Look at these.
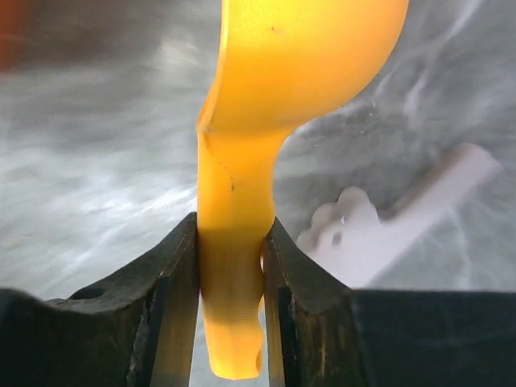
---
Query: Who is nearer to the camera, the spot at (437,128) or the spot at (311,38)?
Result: the spot at (311,38)
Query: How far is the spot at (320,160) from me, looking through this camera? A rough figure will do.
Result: approx. 0.20 m
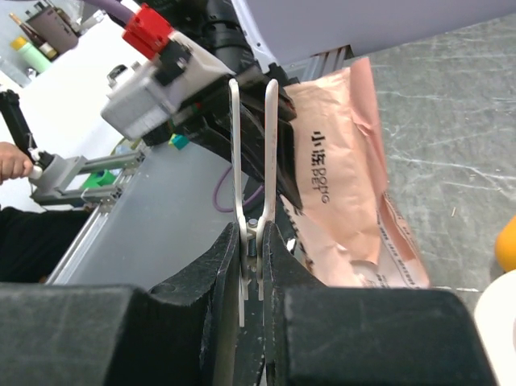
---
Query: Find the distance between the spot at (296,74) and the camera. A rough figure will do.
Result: approx. 0.74 m
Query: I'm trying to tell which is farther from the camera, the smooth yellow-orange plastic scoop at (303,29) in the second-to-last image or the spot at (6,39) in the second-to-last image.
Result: the spot at (6,39) in the second-to-last image
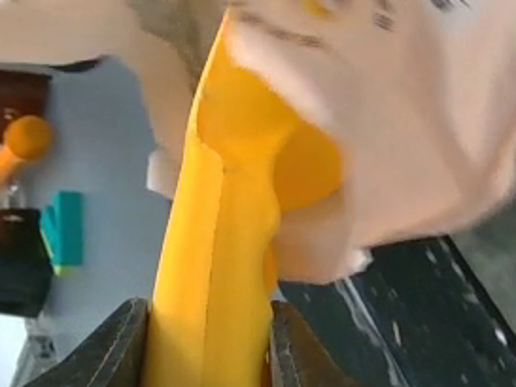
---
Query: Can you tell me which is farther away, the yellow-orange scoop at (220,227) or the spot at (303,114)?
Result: the spot at (303,114)
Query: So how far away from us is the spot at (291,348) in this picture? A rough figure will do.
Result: approx. 0.11 m
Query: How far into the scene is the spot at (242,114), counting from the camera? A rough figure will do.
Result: approx. 0.17 m
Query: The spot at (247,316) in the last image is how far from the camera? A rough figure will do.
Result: approx. 0.13 m
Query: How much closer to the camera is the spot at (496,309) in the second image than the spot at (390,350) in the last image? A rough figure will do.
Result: 0.18 m
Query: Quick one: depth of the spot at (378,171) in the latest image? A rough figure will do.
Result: approx. 0.18 m
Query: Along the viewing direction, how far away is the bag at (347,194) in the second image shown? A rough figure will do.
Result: approx. 0.27 m
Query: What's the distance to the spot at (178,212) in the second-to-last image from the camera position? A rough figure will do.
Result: approx. 0.62 m
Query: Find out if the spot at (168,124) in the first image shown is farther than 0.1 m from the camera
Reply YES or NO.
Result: YES
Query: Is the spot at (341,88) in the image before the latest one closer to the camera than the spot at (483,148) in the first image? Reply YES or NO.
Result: NO
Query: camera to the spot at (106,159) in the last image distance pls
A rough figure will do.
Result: approx. 0.71 m
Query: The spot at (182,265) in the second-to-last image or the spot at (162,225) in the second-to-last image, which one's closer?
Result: the spot at (182,265) in the second-to-last image
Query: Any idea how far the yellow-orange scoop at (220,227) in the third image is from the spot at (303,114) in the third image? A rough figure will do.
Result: approx. 0.04 m
